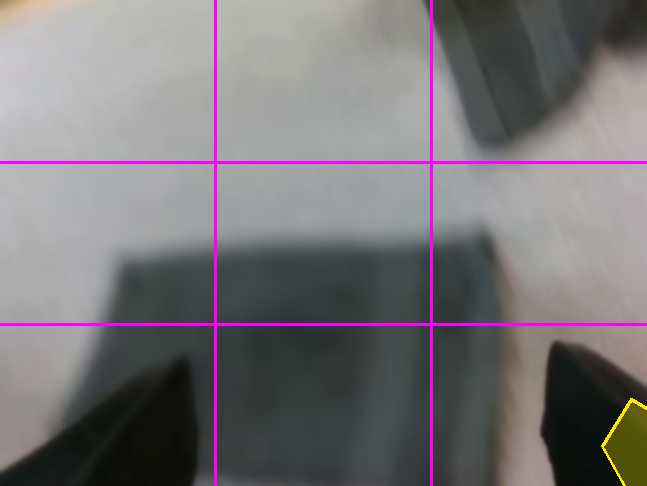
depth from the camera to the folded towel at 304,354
Judging by eye, the folded towel at 304,354 is 35.8 cm from the camera.
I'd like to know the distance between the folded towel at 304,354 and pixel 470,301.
The real-world distance between the folded towel at 304,354 and pixel 470,301 is approximately 10.1 cm.
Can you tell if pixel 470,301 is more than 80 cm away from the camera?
no
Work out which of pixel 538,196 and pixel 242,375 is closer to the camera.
Pixel 538,196 and pixel 242,375 differ in depth, and the closer of them is pixel 538,196.
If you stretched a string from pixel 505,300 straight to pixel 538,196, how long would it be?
The distance from pixel 505,300 to pixel 538,196 is 5.8 cm.
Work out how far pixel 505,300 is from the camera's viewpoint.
Measured from the camera, pixel 505,300 is 31.5 cm away.
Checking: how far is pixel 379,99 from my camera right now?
Looking through the camera, pixel 379,99 is about 39.2 cm away.
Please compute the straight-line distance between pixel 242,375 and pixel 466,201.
From pixel 242,375 to pixel 466,201 it is 16.7 cm.
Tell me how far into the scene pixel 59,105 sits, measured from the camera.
Pixel 59,105 appears at a camera distance of 55.1 cm.
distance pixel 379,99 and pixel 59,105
The distance from pixel 379,99 to pixel 59,105 is 31.7 cm.
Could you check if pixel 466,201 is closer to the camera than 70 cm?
yes
